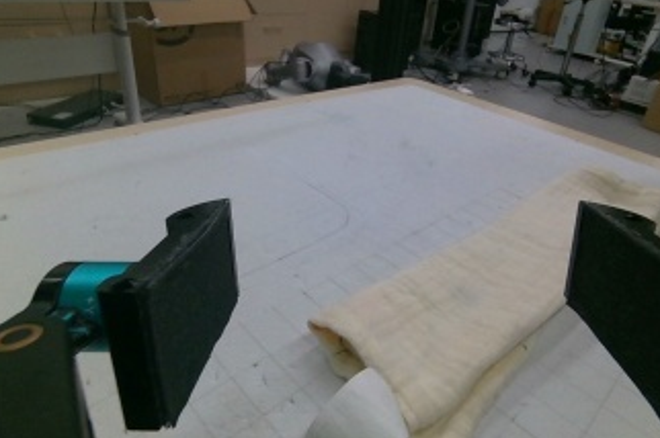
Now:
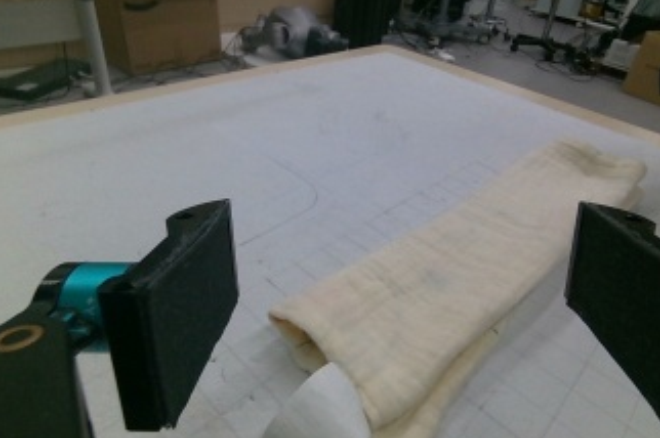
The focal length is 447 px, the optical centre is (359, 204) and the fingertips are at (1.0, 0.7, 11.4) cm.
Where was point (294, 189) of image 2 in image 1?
[326, 210]
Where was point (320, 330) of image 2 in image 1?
[359, 337]
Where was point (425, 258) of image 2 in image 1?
[455, 276]
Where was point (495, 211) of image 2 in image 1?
[521, 234]
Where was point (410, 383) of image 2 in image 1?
[445, 391]
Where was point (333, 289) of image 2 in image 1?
[368, 301]
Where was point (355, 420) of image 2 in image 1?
[394, 421]
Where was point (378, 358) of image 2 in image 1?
[413, 367]
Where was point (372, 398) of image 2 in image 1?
[408, 402]
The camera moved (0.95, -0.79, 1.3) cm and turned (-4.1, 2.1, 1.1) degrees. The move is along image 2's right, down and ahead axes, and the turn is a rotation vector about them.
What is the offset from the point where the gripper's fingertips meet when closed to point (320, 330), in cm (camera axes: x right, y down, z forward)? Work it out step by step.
In image 1: (359, 337)
Lens distortion: small
Corrected for the turn = (359, 337) rotated by (4.1, -2.1, -1.1) degrees = (345, 303)
Parallax in y = 303 - 330 = -27 px
Pixels from centre = 303 - 204 = 99 px
Depth = (focal length * move down - pixels from centre * move ahead) / parallax = (447 * (-0.79) - 99 * 1.3) / (-27) = (-353.13 - 128.7) / (-27) = -481.83 / (-27) = 17.8 cm
Right of the camera = (x - centre x) * depth / focal length = (320 - 359) * 17.8 / 447 = -1.6 cm
Down from the camera = (y - centre y) * depth / focal length = (330 - 204) * 17.8 / 447 = 5.0 cm
Offset = (right, down, depth) - fingertips = (-1.6, 5.0, 17.8) - (1.0, 0.7, 11.4) = (-2.6, 4.3, 6.4) cm
Between the fingers? no
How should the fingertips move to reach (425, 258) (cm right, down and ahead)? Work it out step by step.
In image 1: (455, 276)
Lens distortion: small
Corrected for the turn = (455, 276) rotated by (4.1, -2.1, -1.1) degrees = (438, 241)
Parallax in y = 241 - 258 = -17 px
Pixels from centre = 241 - 204 = 37 px
Depth = (focal length * move down - pixels from centre * move ahead) / parallax = (447 * (-0.79) - 37 * 1.3) / (-17) = (-353.13 - 48.1) / (-17) = -401.23 / (-17) = 23.6 cm
Right of the camera = (x - centre x) * depth / focal length = (425 - 359) * 23.6 / 447 = 3.5 cm
Down from the camera = (y - centre y) * depth / focal length = (258 - 204) * 23.6 / 447 = 2.9 cm
Offset = (right, down, depth) - fingertips = (3.5, 2.9, 23.6) - (1.0, 0.7, 11.4) = (2.5, 2.2, 12.2) cm
Between the fingers? no
